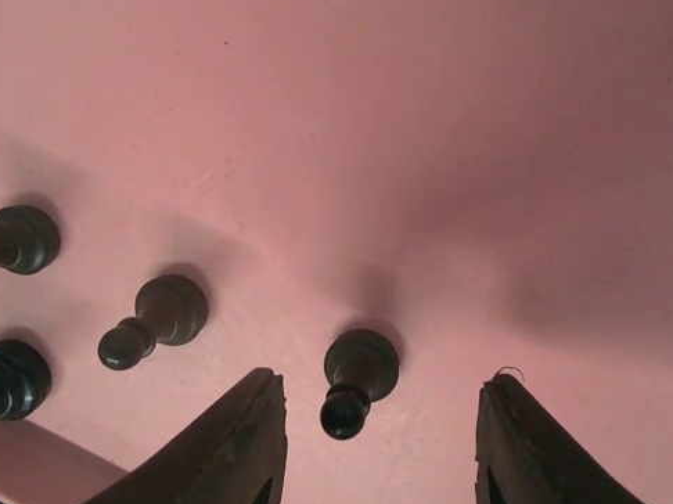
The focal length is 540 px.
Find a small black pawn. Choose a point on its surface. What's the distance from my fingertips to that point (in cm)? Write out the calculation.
Where the fingertips would meet: pixel (386, 401), depth ≈ 9.5 cm
Small black pawn: pixel (172, 303), depth ≈ 11.3 cm
Ahead = object depth - fingertip depth = 11.3 - 9.5 = 1.8 cm
Right of the fingertips ≈ -4.5 cm
Down from the fingertips ≈ -1.4 cm
Straight-line distance = sqrt(ahead^2 + right^2 + down^2) = sqrt(1.8^2 + (-4.5)^2 + (-1.4)^2) = 5.0 cm
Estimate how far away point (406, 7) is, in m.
0.098
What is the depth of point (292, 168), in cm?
10.8
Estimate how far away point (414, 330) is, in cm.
11.3
